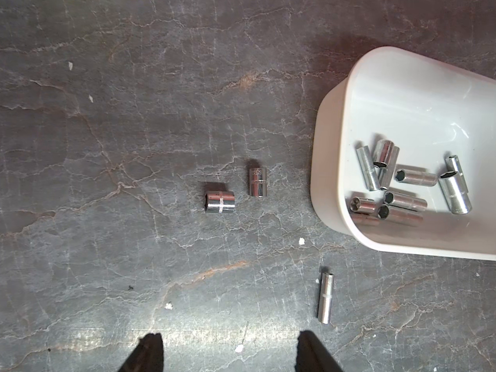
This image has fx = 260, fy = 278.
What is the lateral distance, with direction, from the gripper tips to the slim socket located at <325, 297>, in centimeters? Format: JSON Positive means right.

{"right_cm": 10.1}

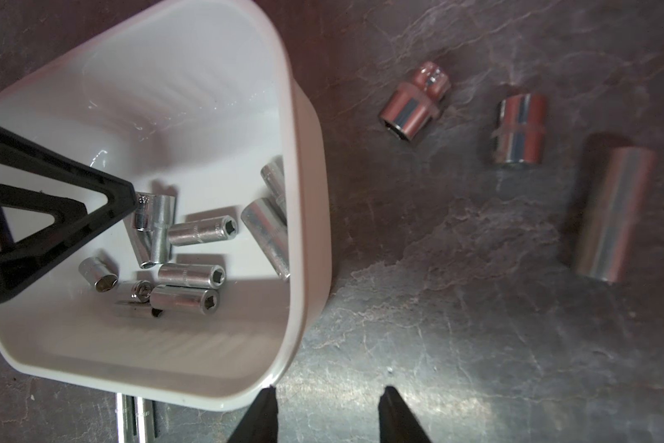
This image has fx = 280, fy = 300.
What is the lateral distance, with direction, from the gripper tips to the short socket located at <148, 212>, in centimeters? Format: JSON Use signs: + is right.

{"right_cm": -13.0}

